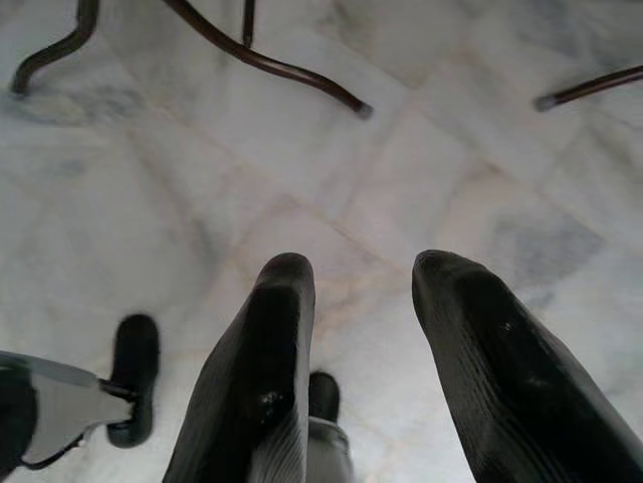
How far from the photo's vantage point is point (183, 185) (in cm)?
70.4

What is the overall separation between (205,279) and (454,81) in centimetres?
60.5

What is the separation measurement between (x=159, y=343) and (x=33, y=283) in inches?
9.48

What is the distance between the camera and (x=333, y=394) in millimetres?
624

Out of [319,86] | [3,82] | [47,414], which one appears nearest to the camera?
[47,414]

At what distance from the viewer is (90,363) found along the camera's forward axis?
0.65 meters

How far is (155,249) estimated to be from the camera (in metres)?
0.68

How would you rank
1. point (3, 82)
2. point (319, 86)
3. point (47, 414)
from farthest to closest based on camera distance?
point (3, 82) → point (319, 86) → point (47, 414)

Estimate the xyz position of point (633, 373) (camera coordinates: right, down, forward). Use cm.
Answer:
(49.9, 21.1, 64.8)

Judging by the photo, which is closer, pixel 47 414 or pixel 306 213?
pixel 47 414

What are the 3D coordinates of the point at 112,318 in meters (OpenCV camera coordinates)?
(-0.343, 0.126, 0.662)

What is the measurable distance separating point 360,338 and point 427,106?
0.45 m

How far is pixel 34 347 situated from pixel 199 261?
0.29 m

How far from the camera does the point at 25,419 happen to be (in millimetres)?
340

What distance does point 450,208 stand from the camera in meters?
0.69

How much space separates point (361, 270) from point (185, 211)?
0.32m

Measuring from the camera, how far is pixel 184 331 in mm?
657

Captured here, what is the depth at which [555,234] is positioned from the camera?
0.69 meters

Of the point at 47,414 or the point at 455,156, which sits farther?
the point at 455,156

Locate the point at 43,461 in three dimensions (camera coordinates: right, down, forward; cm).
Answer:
(-25.8, 20.3, 37.7)

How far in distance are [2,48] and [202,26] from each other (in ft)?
1.77

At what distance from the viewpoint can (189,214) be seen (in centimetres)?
69.3

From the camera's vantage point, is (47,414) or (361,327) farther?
(361,327)
